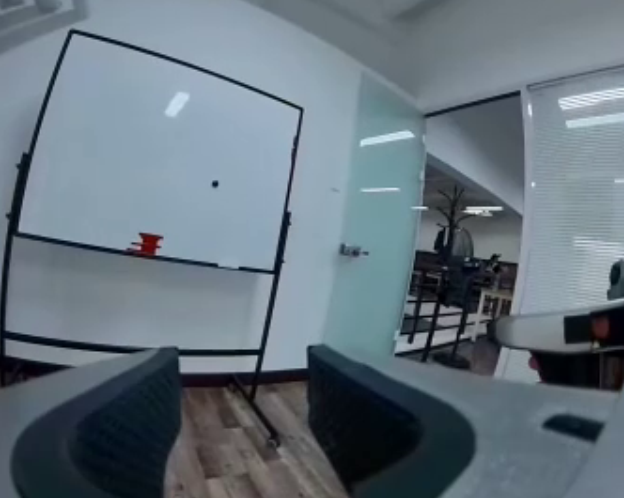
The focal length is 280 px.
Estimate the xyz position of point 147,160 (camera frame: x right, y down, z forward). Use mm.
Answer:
(-670, -360, 1004)

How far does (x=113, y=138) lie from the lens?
2.967 feet

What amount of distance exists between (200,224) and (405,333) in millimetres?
2822

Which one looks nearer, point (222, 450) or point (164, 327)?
point (222, 450)

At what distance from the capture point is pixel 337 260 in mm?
2046

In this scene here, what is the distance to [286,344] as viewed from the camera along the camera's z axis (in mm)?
1883

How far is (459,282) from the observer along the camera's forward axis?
2870mm

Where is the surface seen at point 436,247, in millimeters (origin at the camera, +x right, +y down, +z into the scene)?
(1211, -2, 2762)

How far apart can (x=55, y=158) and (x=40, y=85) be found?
0.596 m

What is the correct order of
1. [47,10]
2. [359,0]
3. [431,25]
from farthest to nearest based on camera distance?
[431,25], [359,0], [47,10]

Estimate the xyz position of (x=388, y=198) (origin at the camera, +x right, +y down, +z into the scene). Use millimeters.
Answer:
(617, -397, 2288)

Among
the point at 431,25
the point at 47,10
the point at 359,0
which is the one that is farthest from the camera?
the point at 431,25

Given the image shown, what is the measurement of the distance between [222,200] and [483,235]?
3.706 m

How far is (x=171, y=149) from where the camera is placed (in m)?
1.059

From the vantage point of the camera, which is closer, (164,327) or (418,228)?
(164,327)

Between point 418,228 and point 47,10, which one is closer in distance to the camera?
point 47,10

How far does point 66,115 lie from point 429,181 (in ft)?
9.668

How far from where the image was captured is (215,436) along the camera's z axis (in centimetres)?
123.3

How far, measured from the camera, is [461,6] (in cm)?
214.7

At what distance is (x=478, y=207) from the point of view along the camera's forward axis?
11.917 feet

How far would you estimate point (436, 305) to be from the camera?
107.54 inches

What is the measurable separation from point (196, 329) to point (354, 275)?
1176 mm

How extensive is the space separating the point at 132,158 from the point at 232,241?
1.910 ft
